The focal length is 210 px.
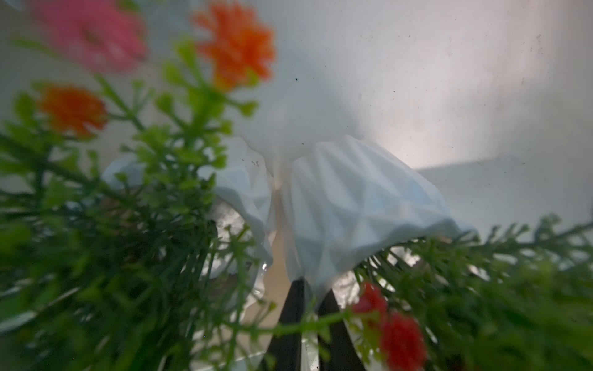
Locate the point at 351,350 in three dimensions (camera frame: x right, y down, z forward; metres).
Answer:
(0.013, 0.047, 0.059)

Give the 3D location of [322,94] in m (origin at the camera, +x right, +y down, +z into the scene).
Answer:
(0.012, -0.057, 0.158)

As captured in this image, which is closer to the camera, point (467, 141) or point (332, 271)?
point (332, 271)

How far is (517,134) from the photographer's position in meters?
0.207

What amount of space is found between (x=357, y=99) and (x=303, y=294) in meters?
0.135

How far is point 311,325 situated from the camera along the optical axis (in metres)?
0.068

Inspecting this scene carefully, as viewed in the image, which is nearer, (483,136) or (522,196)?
(483,136)

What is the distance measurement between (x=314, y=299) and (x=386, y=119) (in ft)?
0.469

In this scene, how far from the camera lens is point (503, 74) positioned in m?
0.183

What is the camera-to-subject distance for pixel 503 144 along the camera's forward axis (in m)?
0.207

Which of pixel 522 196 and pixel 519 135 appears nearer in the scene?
pixel 519 135

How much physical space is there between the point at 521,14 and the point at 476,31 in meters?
0.044

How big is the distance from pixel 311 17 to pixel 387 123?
0.094m

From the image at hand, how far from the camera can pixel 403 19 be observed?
154 millimetres

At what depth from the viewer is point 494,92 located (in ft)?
0.613

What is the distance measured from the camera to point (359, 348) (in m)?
0.090

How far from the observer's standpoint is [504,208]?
9.25 inches
